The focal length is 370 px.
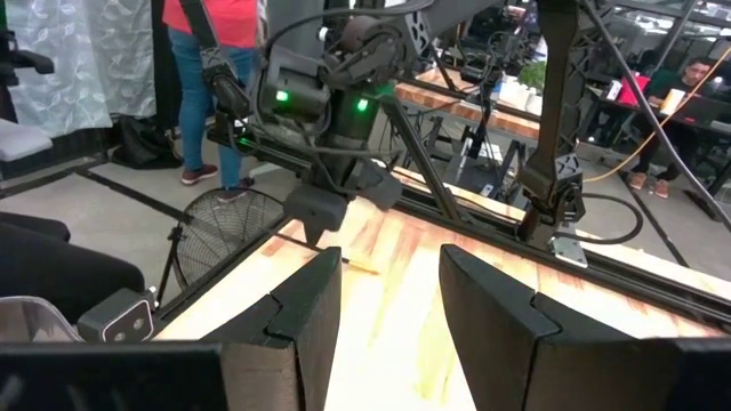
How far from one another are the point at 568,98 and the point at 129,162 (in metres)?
2.32

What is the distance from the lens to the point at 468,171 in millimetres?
2636

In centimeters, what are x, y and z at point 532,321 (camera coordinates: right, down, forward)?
(2.9, 2.0, 6.3)

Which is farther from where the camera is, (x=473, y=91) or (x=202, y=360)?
(x=473, y=91)

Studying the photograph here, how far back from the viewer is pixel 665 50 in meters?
3.44

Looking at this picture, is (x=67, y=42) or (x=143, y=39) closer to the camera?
(x=67, y=42)

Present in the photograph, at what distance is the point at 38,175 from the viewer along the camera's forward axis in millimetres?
1902

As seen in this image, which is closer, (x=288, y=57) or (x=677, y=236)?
(x=288, y=57)

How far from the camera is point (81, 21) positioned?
1.82 metres

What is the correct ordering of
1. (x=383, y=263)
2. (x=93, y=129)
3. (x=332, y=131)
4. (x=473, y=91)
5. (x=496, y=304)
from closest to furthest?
(x=496, y=304), (x=332, y=131), (x=383, y=263), (x=473, y=91), (x=93, y=129)

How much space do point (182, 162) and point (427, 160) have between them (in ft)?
6.74

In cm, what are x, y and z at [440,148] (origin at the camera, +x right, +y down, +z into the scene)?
(62.0, -43.8, 300.6)

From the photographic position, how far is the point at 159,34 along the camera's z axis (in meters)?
2.25

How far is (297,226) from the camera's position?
0.55 m

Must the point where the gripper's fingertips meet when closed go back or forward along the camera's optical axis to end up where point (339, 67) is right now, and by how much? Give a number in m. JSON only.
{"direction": "forward", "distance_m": 0.249}

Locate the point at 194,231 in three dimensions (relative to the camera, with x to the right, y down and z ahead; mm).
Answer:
(-552, 92, 1216)

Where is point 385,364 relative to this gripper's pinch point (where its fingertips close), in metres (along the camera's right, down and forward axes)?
(0.012, 0.145, 0.267)

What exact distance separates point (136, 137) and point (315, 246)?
206.8 centimetres

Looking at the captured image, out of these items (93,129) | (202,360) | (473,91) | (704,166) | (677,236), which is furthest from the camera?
(704,166)

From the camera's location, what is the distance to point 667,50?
3.43 meters

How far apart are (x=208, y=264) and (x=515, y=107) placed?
1.40 m

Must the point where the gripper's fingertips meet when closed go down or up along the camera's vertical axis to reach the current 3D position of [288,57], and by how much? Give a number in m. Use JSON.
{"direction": "up", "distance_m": 0.161}

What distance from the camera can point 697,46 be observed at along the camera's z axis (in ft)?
11.11

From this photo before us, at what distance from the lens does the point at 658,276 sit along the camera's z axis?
609 mm

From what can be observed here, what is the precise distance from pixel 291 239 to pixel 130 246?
1413 millimetres

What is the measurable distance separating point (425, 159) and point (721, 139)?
4.30 metres

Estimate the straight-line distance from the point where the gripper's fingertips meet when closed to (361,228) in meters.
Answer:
0.47
